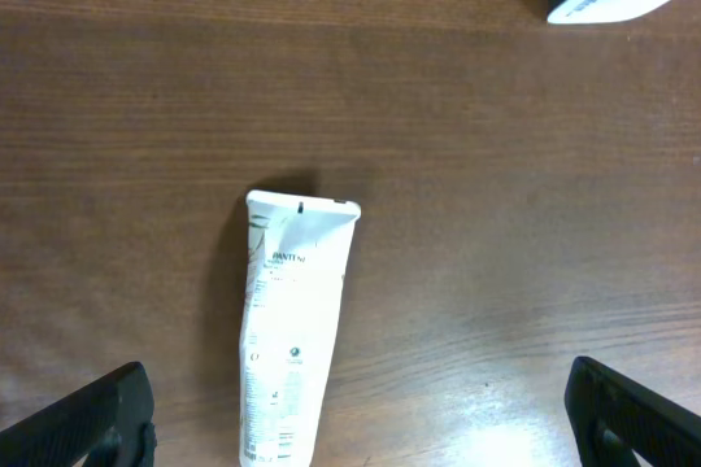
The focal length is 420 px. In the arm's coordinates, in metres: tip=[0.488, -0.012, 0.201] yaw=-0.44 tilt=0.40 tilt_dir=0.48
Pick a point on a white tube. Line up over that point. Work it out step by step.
White tube: at (301, 226)
Where the gripper would land: (289, 250)
Offset right in the picture ~ 0.009 m
Offset up in the picture ~ 0.014 m
Picture right, in the arm's axes = (cos(yaw), sin(yaw)) = (cos(-0.44), sin(-0.44)) = (0.905, -0.426)
Picture up, in the arm's axes = (-sin(yaw), cos(yaw)) = (0.426, 0.905)
Move = offset right * picture right + offset up * picture up = 0.009 * (0.905, -0.426) + 0.014 * (0.426, 0.905) = (0.014, 0.009) m
New position = tip + move = (0.488, -0.012) + (0.014, 0.009) = (0.502, -0.003) m
Length of the move = sqrt(0.014**2 + 0.009**2) = 0.017 m
Lined up before the move (within 0.02 m)? 0.017 < 0.02, so yes
